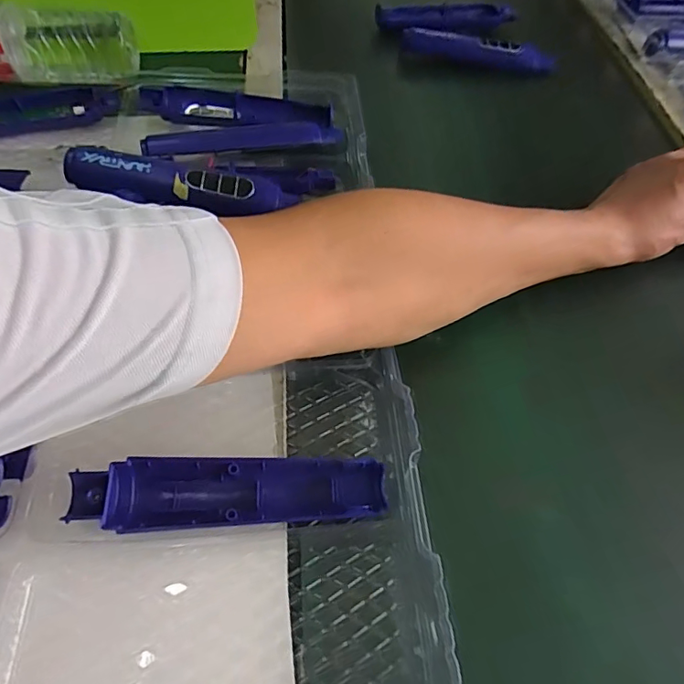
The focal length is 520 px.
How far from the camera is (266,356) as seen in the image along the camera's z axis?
25.6 cm

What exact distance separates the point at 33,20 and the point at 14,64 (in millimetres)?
50

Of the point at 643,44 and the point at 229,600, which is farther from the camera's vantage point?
the point at 643,44

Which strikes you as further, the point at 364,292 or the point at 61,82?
the point at 61,82

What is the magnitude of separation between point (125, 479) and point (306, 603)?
117 millimetres

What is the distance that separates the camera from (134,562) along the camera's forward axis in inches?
10.73

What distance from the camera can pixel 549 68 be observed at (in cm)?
59.6

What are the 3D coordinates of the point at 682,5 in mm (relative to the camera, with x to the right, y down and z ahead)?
(448, -443, 681)

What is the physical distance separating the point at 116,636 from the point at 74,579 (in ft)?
0.121

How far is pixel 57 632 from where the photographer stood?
0.254 m

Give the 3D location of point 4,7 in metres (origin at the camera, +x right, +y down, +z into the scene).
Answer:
(-0.321, -0.317, 0.491)

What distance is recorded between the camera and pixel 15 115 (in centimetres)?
45.7

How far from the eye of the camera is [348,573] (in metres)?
0.279

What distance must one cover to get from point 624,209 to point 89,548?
429 mm

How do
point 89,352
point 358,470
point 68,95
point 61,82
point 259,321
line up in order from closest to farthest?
1. point 89,352
2. point 259,321
3. point 358,470
4. point 68,95
5. point 61,82

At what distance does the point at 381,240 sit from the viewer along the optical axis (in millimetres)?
276

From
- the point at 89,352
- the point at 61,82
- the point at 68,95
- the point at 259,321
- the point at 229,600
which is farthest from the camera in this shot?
the point at 61,82

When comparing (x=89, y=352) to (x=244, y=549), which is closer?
(x=89, y=352)

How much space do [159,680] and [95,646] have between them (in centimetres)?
3.6

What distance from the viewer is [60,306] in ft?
0.607

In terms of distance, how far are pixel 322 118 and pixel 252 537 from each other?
372 millimetres

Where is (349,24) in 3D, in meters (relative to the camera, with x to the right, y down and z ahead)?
(0.013, -0.542, 0.883)

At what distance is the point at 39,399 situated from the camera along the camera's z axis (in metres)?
0.196
